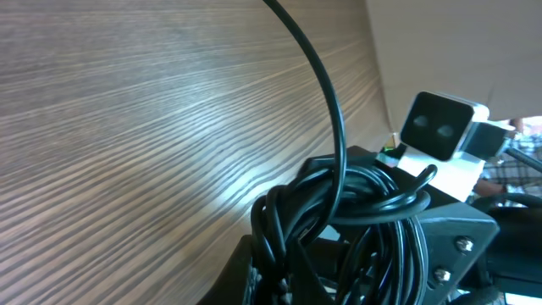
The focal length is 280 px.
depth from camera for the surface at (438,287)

approximately 5.9 inches

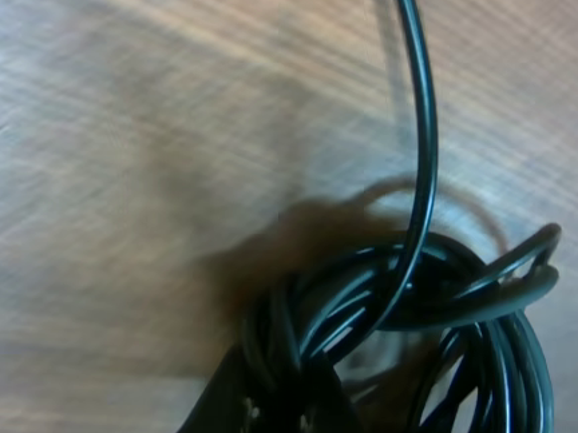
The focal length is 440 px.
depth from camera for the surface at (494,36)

approximately 4.2 inches

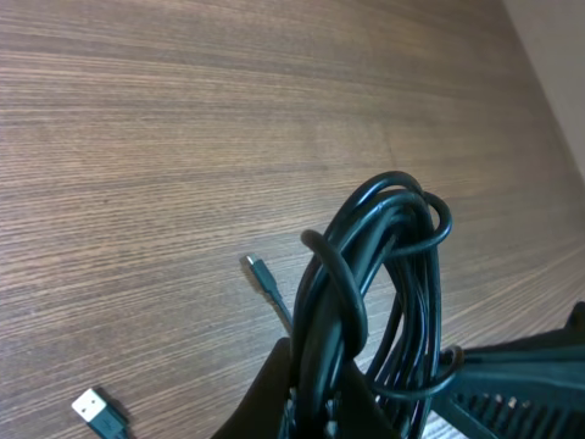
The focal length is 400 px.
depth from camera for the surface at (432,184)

approximately 17.3 inches

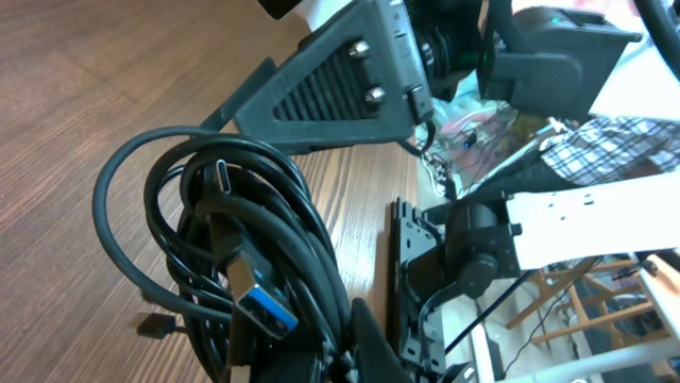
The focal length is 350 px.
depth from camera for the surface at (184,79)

approximately 17.0 inches

